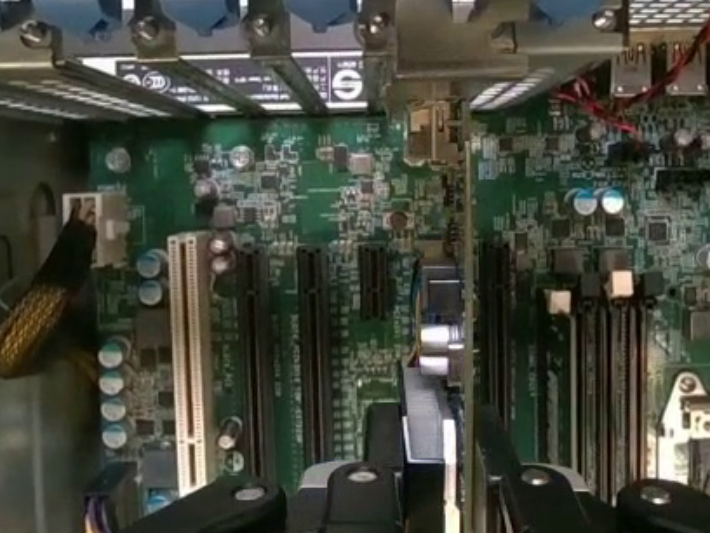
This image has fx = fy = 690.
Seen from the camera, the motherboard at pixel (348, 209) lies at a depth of 23.3 cm.
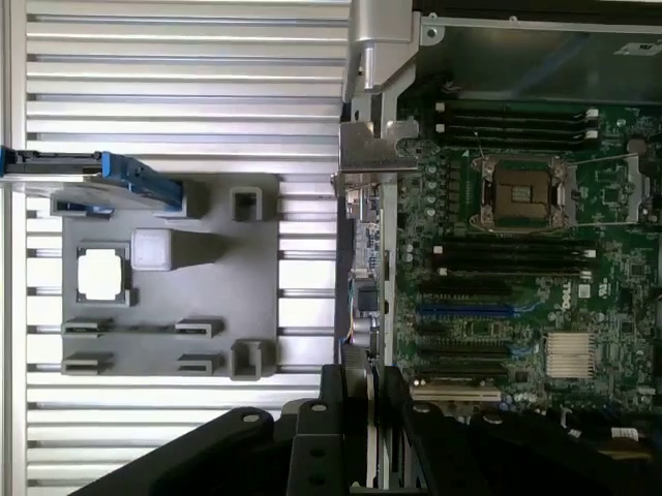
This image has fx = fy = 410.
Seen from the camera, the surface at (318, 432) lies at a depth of 9.4 cm.
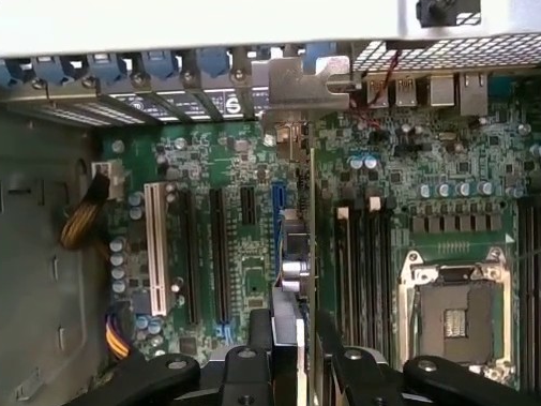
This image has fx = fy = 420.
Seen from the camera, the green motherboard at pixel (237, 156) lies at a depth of 27.9 cm.
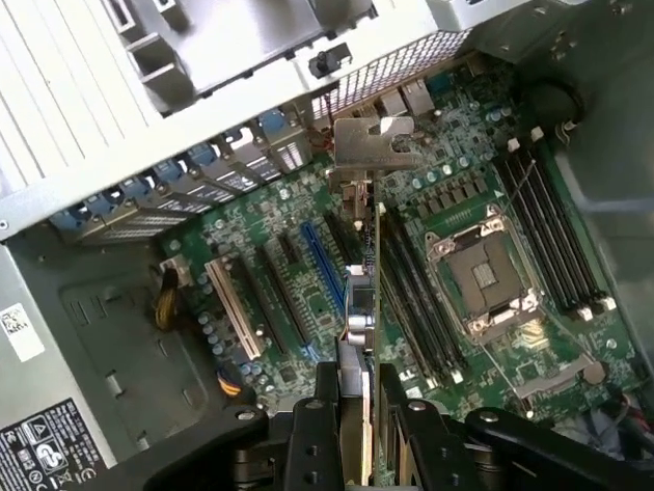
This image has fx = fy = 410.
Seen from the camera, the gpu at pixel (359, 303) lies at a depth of 14.7 cm.
